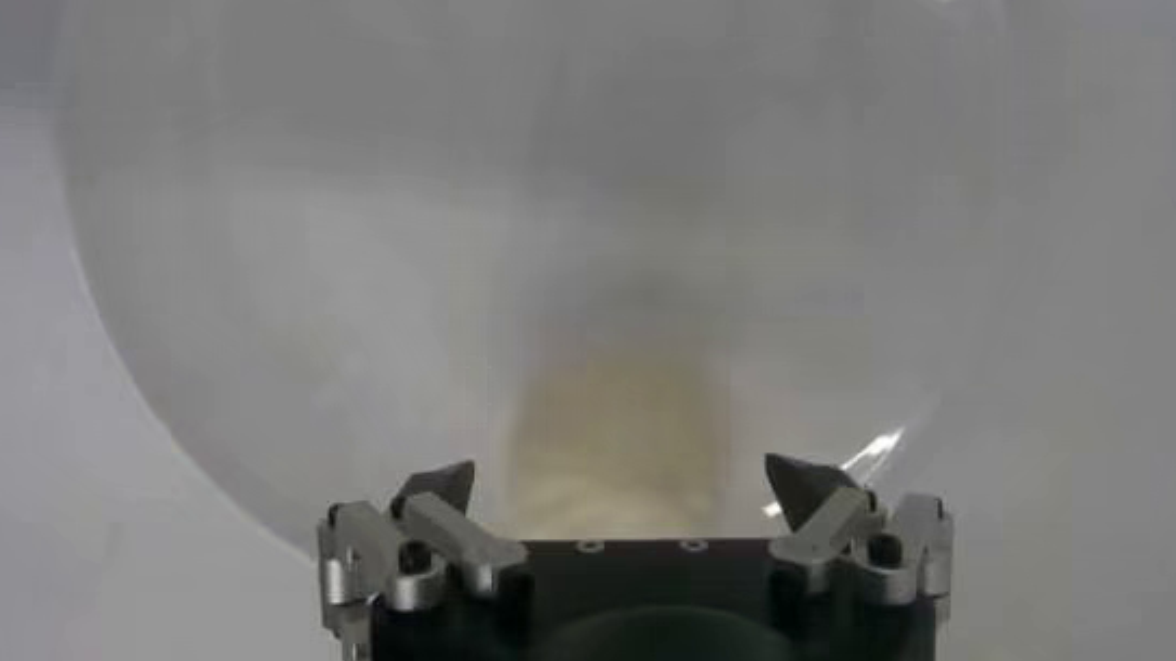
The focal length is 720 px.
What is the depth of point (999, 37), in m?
0.27
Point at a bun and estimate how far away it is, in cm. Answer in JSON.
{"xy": [620, 430], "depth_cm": 27.0}
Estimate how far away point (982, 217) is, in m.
0.27
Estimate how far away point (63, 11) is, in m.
0.22
